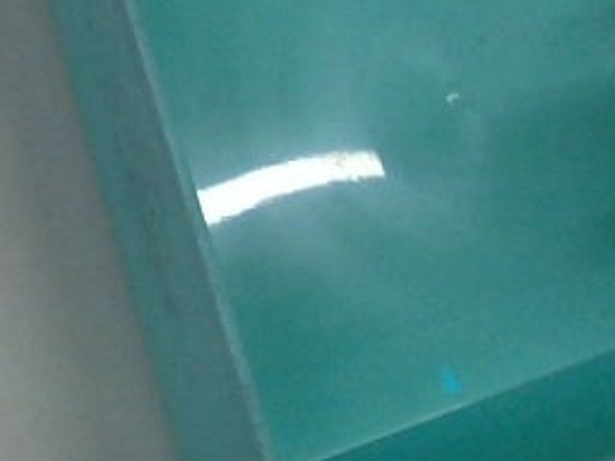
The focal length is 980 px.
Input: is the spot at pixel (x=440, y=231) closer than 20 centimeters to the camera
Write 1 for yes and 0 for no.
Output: 0
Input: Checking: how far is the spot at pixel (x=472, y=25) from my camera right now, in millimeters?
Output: The spot at pixel (x=472, y=25) sits about 406 millimeters away.
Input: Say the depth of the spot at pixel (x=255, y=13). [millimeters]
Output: About 361 millimeters.
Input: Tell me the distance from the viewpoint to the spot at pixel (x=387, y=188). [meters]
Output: Somewhere near 0.367 meters.
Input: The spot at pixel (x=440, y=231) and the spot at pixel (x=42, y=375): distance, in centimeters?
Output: Around 15.6 centimeters.
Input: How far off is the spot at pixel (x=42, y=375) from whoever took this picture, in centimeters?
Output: Somewhere near 29.9 centimeters.
